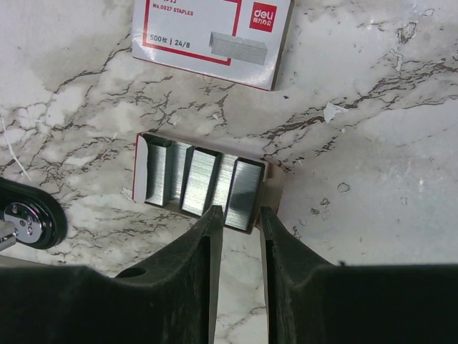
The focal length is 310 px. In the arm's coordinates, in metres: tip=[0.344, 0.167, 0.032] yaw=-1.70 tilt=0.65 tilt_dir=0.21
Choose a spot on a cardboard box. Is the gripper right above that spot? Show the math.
Cardboard box: pixel (217, 39)
Spot straight below the gripper: (247, 207)
Offset right in the picture ~ -0.011 m
Offset up in the picture ~ 0.078 m
Picture right, in the arm's axes = (cos(yaw), sin(yaw)) = (cos(-1.70), sin(-1.70)) = (-0.129, -0.992)
Picture up, in the arm's axes = (-sin(yaw), cos(yaw)) = (0.992, -0.129)
Move = offset right * picture right + offset up * picture up = -0.011 * (-0.129, -0.992) + 0.078 * (0.992, -0.129) = (0.079, 0.001) m
New position = tip + move = (0.344, 0.167) + (0.079, 0.001) = (0.423, 0.168) m
Distance to move = sqrt(0.079**2 + 0.001**2) = 0.079 m
Lined up (within 0.02 m)? 0.079 >= 0.02, so no
